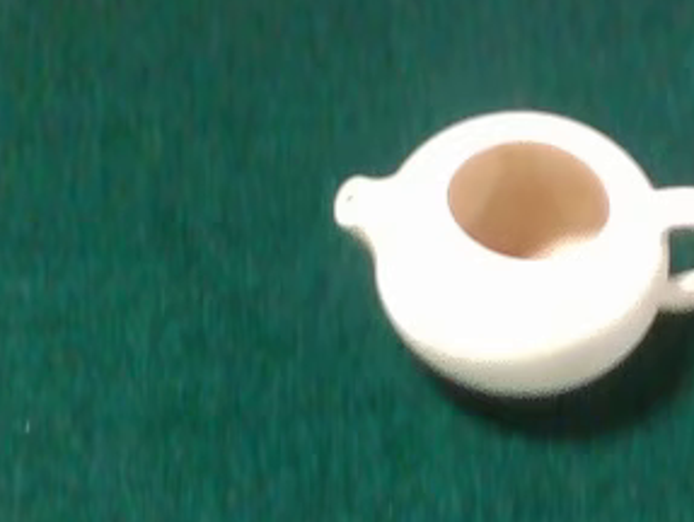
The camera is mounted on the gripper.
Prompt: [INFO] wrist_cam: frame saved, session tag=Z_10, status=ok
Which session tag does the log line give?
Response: The session tag is Z_10.

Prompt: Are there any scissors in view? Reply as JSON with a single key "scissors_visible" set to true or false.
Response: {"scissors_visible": false}

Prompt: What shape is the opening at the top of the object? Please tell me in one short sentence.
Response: The opening is round, looking slightly oval from this angle.

Prompt: what is distance of the teapot at (521, 257) to the camera
[cm]
Response: About 44.0 cm from the camera.

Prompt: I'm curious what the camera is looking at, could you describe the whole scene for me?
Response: A glossy white teapot with no lid sits on a dark green surface, with its spout pointing left and its handle cut off by the right edge of the photo. Its inside looks brownish, and a dark shadow falls beneath it. The rest of the surface looks nearly empty.

